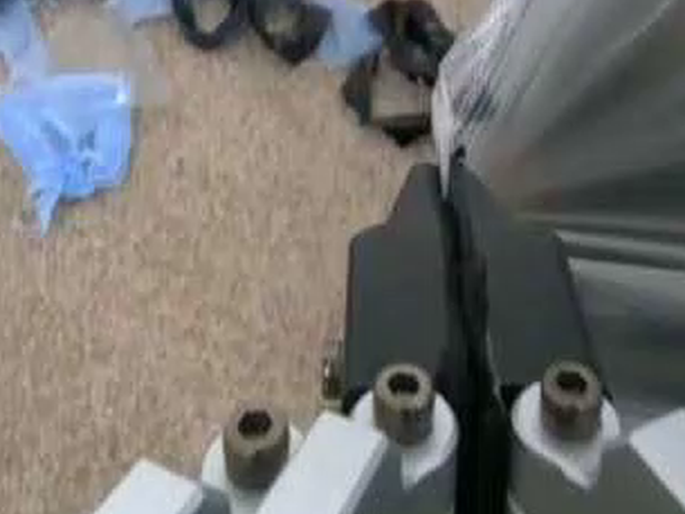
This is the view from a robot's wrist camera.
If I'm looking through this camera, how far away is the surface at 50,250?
0.303 m
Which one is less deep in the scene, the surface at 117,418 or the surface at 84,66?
The surface at 117,418
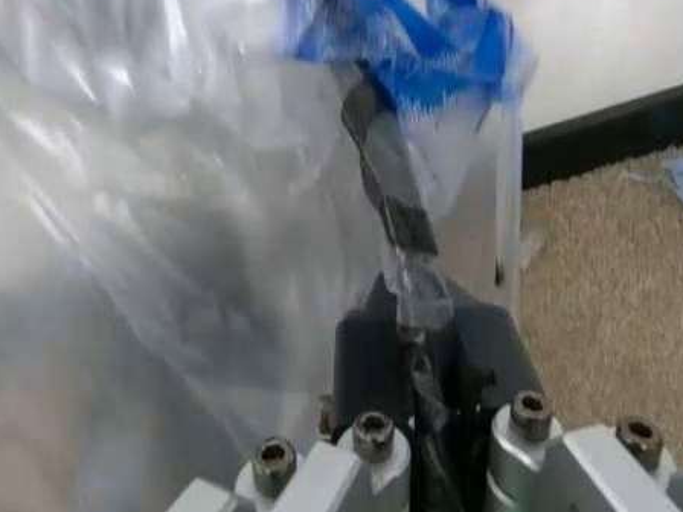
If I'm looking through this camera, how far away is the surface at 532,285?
0.440 m
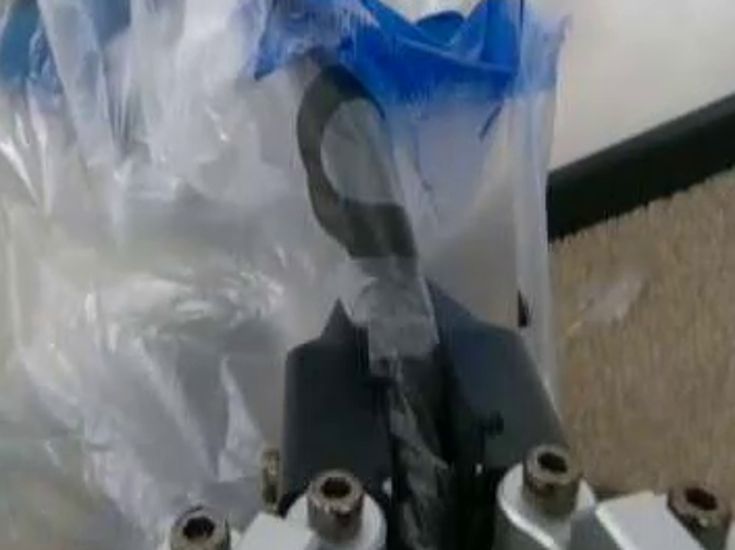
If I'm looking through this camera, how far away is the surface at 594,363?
0.490 m
